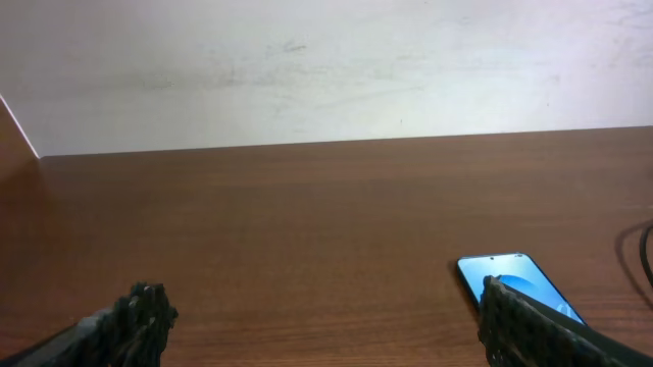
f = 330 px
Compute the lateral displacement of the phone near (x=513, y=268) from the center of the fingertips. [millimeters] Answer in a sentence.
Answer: Centering the tool tip on the phone near (x=513, y=268) calls for a sideways translation of 181 millimeters to the right.
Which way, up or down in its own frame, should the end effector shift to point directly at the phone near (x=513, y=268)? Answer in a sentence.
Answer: To aim directly at the phone near (x=513, y=268), the end effector must shift, in its own frame, down.
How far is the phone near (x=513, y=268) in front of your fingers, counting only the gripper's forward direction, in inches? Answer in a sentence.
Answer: The phone near (x=513, y=268) lies ahead of the gripper tips, along the gripper axis, by 7 inches.
